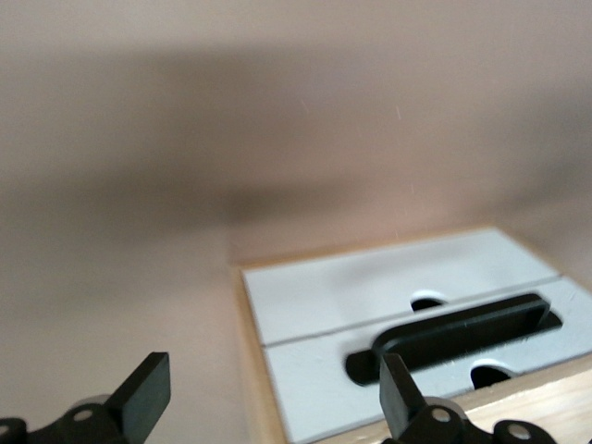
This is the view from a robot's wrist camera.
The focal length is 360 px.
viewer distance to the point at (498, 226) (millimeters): 452
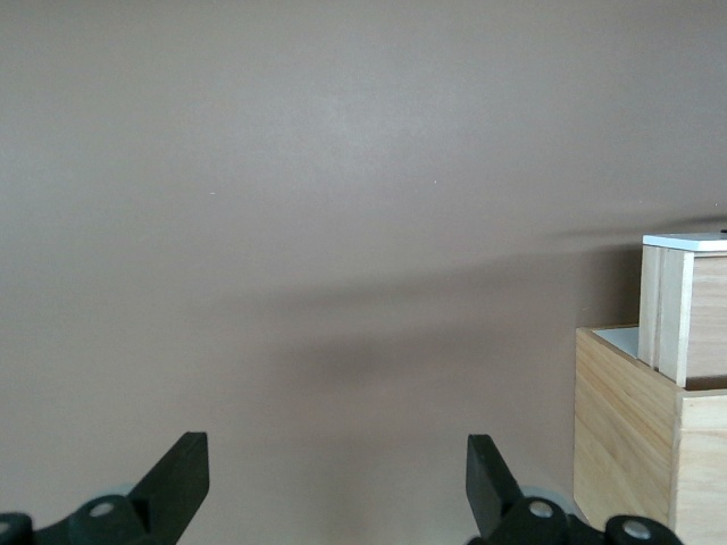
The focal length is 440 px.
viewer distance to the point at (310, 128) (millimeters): 528
